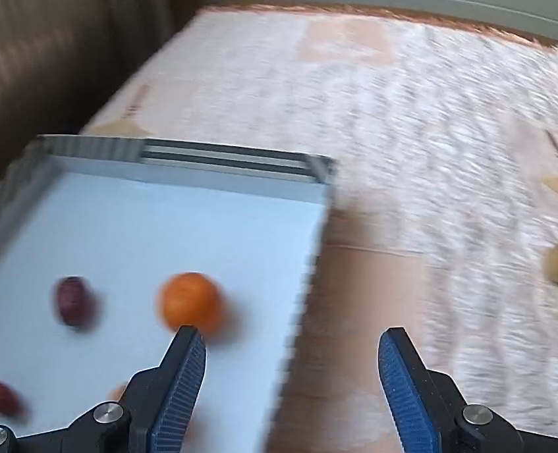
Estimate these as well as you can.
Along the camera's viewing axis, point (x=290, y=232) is 23.4 centimeters out.
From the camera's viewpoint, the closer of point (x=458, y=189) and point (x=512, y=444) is point (x=512, y=444).
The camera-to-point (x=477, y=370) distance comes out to 17.1 centimeters.
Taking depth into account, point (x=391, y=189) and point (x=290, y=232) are 7.6 centimeters apart.
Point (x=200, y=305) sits 17.7 centimeters from the camera.
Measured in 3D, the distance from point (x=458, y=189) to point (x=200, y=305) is 18.5 centimeters.
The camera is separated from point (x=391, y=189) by 25.8 centimeters.
